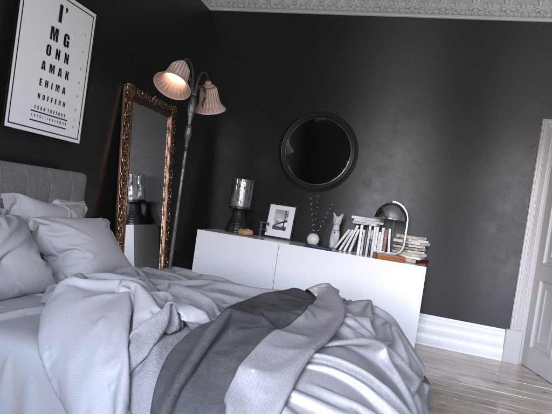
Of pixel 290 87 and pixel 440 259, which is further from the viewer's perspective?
pixel 290 87

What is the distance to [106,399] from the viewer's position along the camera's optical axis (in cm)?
170

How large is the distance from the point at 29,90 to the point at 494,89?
4.38 metres

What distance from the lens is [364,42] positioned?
5395 millimetres

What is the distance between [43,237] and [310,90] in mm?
3545

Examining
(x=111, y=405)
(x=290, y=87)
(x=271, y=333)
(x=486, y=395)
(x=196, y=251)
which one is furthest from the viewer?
(x=290, y=87)

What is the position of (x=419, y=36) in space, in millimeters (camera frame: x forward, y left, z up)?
(5241, -1575, 1970)

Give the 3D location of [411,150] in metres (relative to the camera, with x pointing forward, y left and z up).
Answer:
(5.24, -1.49, 0.73)

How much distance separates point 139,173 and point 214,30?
2.26 meters

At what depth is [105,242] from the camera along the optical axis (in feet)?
10.6

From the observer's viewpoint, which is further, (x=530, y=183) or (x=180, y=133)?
(x=180, y=133)

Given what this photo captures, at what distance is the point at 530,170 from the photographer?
4936 mm

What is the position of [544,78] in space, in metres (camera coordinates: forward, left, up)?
(4.91, -2.76, 1.41)

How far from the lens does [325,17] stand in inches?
217

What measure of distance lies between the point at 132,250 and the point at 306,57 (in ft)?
9.64

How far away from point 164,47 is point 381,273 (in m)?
3.23

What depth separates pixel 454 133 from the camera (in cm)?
513

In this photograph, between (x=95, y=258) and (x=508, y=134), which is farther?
(x=508, y=134)

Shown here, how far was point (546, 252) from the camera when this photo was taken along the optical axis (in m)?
4.78

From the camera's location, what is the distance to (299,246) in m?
4.89

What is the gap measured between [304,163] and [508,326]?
278 cm

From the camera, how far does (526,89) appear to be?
16.3 feet

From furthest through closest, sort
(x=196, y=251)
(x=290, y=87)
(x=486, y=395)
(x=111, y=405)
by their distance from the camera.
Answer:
1. (x=290, y=87)
2. (x=196, y=251)
3. (x=486, y=395)
4. (x=111, y=405)
